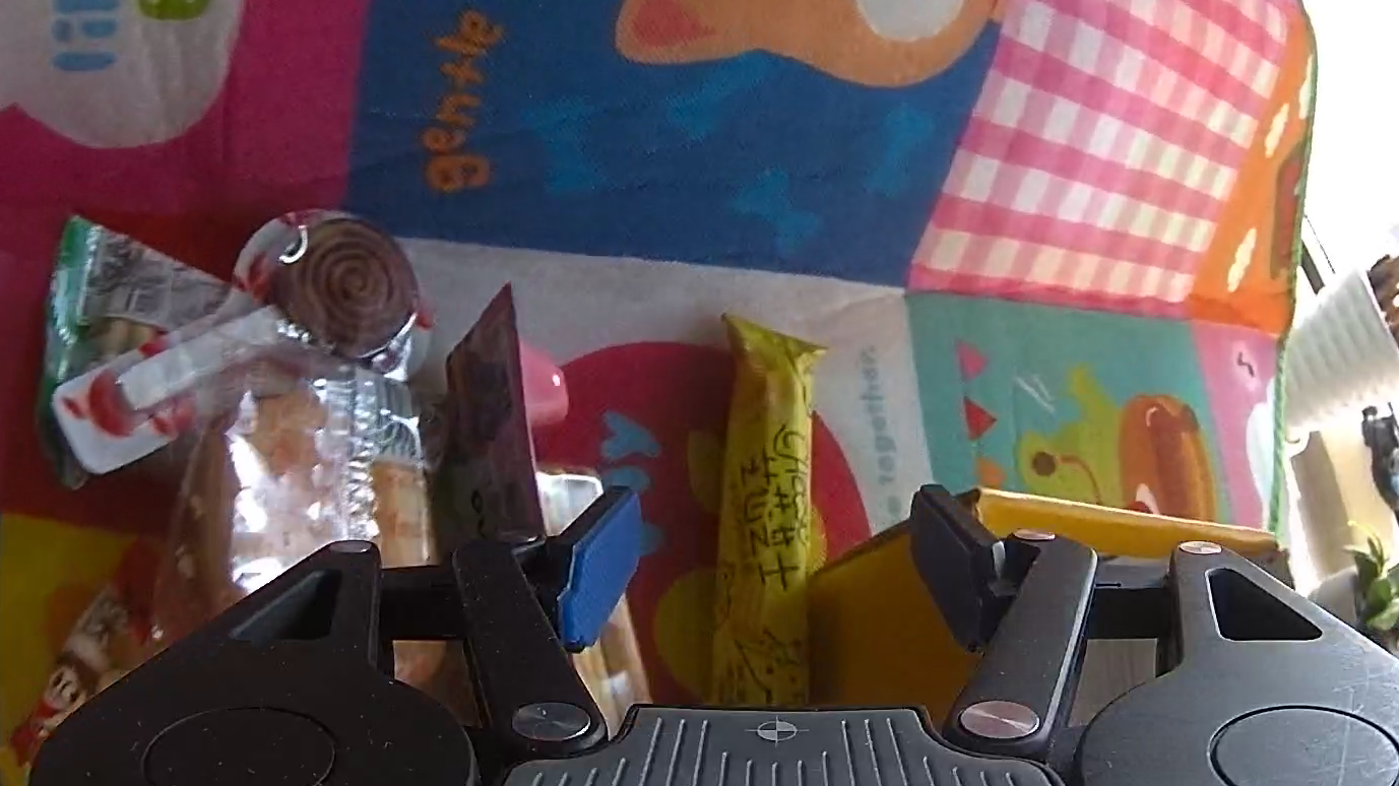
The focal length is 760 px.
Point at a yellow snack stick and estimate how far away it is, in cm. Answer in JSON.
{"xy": [766, 501], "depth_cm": 21.1}
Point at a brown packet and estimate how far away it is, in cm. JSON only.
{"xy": [492, 430], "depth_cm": 17.0}
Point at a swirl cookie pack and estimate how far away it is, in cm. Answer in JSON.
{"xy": [350, 287], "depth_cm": 17.4}
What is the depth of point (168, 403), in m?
0.129
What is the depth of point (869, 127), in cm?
24.6
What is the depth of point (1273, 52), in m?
0.314
